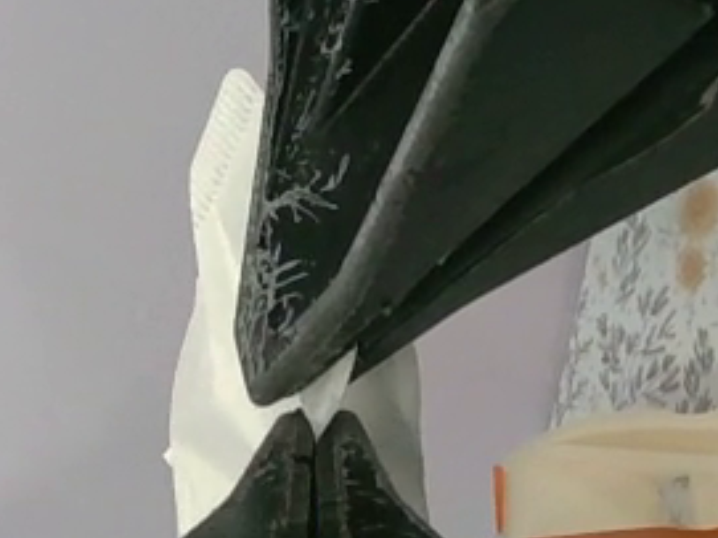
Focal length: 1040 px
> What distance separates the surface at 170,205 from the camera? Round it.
Close to 28 inches.
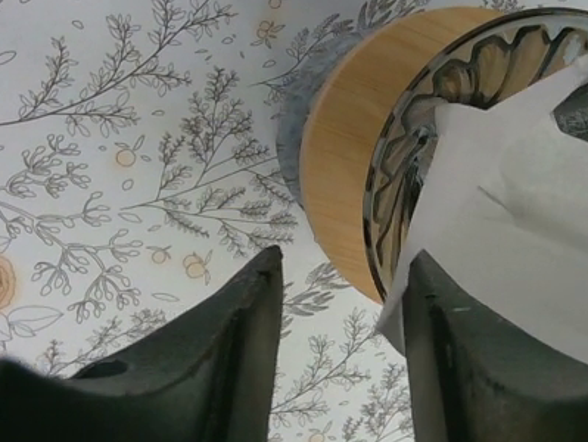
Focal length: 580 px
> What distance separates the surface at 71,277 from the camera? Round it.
Close to 12 inches.
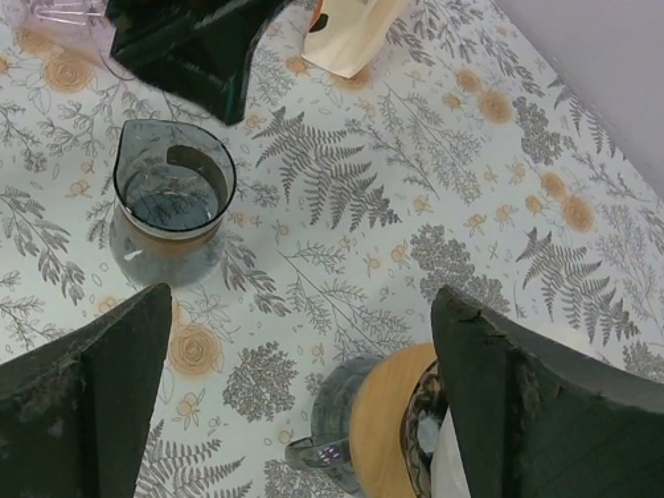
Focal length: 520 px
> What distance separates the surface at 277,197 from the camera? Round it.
Close to 18 inches.
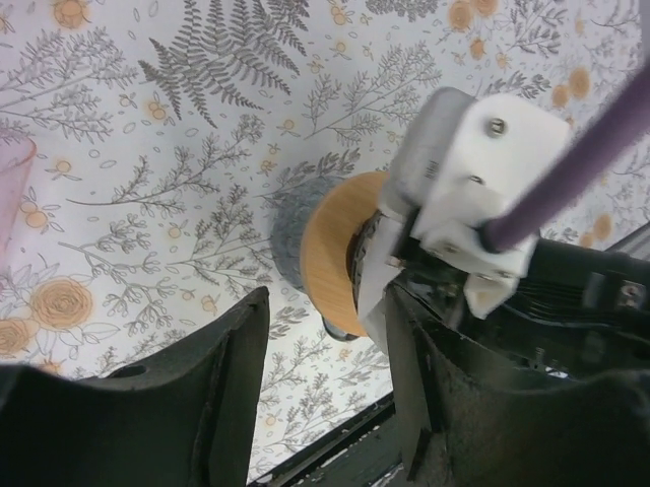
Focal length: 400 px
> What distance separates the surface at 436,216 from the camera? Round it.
Close to 4 inches.
